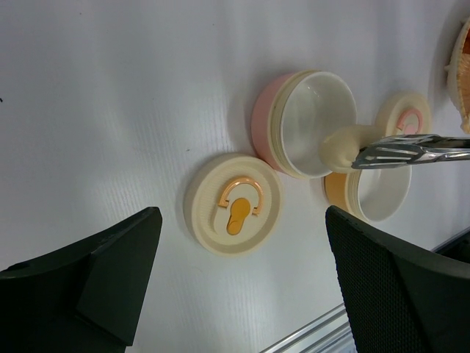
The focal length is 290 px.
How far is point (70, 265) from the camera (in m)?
0.076
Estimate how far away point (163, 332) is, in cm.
31.6
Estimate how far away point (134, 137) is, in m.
0.261
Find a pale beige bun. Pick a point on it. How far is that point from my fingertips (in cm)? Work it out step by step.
Where the fingertips would meet: pixel (240, 214), depth ~ 14.9 cm
Pale beige bun: pixel (340, 148), depth ~ 27.4 cm
Forward = object depth - fingertip depth = 27.4 - 14.9 = 12.5 cm
Right of the fingertips ~ 9.6 cm
Down from the fingertips ~ -4.6 cm
Straight-line distance = sqrt(forward**2 + right**2 + down**2) = sqrt(12.5**2 + 9.6**2 + (-4.6)**2) = 16.4 cm
